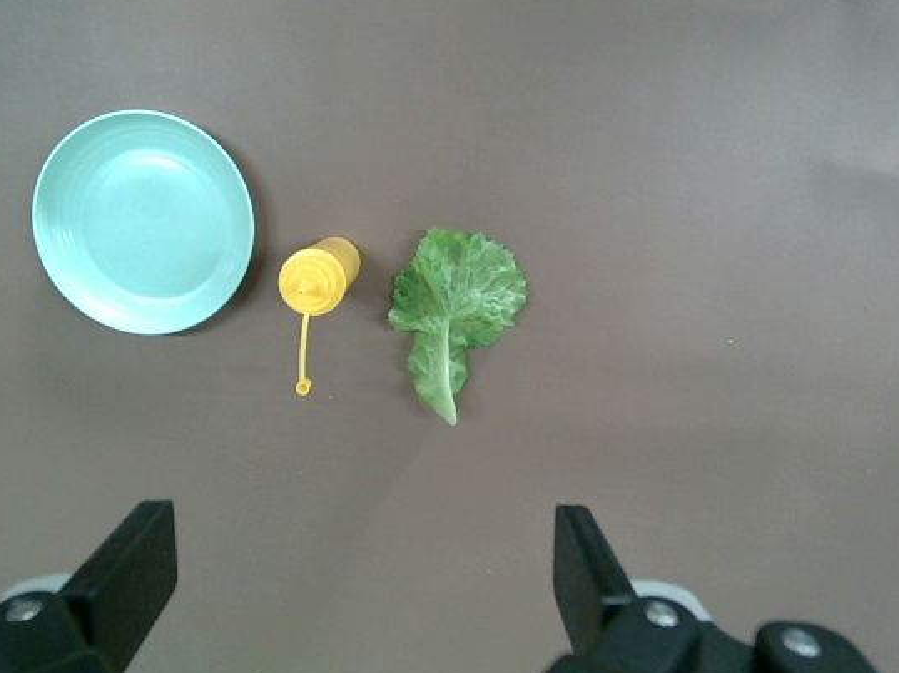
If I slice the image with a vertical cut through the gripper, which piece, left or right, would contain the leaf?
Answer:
Right
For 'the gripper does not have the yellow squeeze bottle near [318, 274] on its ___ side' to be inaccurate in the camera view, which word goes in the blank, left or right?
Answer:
Left
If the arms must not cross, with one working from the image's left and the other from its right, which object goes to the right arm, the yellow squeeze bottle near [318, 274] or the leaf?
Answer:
The leaf
